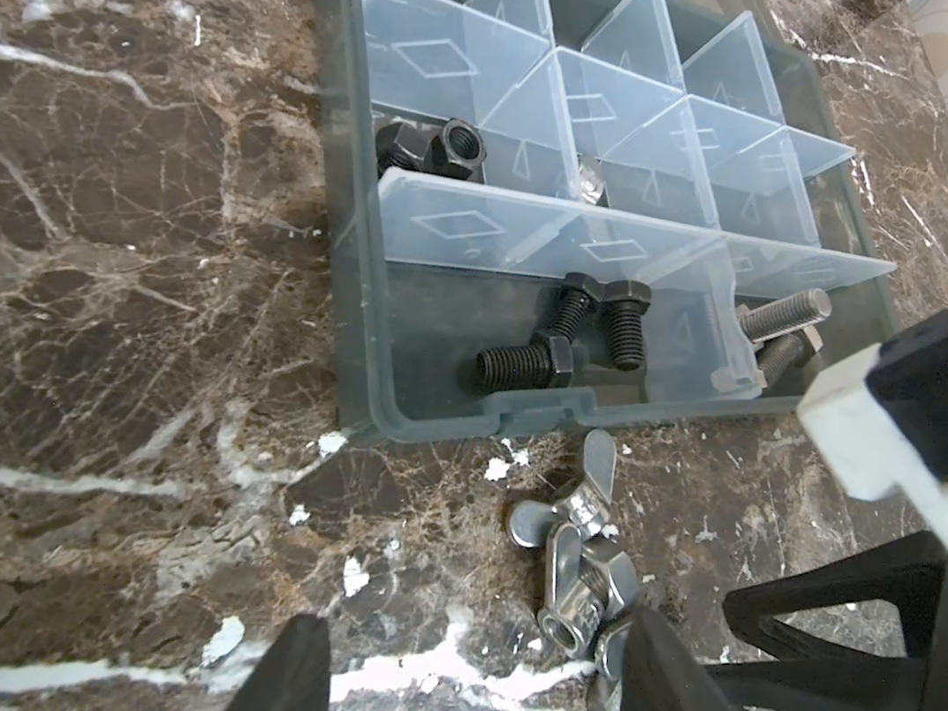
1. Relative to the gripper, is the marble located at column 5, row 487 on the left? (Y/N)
Y
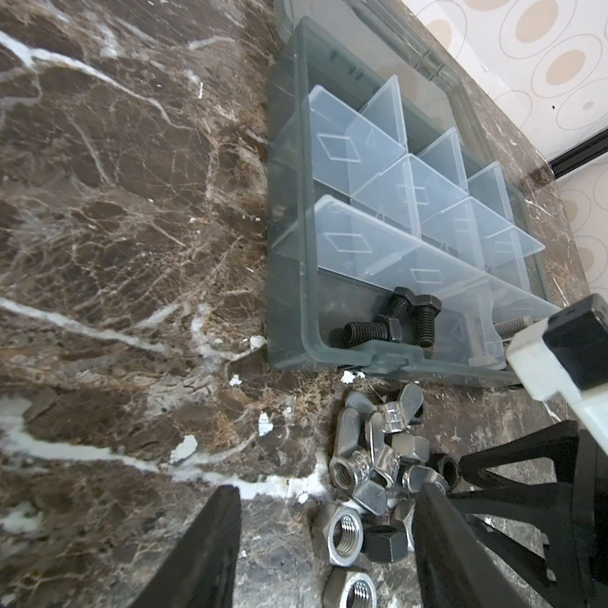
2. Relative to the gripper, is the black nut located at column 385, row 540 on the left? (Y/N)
N
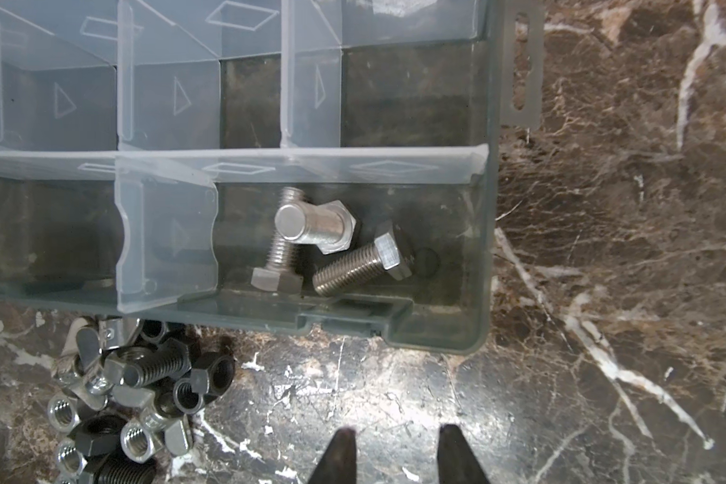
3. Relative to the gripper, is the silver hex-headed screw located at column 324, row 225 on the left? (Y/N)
Y
